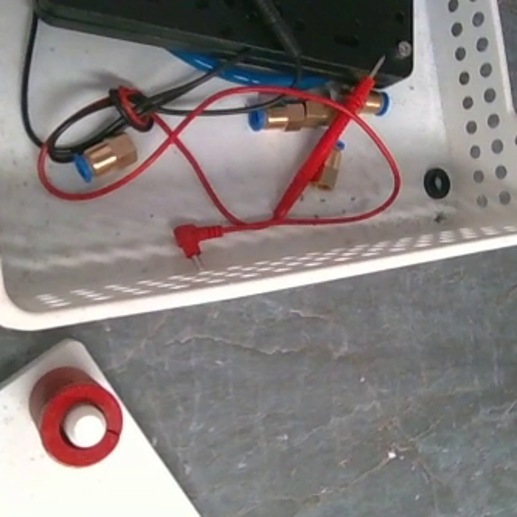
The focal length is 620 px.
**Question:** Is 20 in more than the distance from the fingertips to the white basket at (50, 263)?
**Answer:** yes

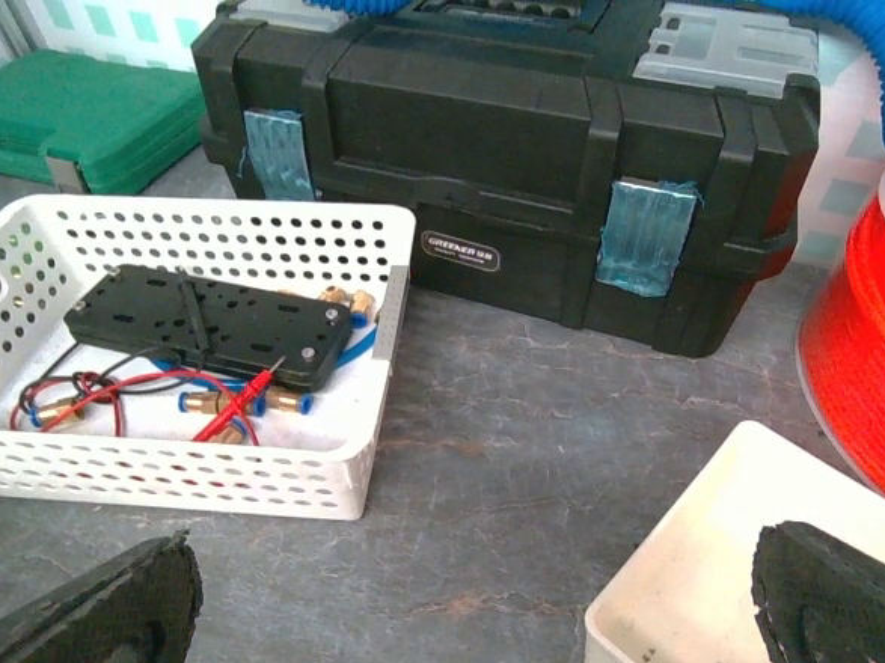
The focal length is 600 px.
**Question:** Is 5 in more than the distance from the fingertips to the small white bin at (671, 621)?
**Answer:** no

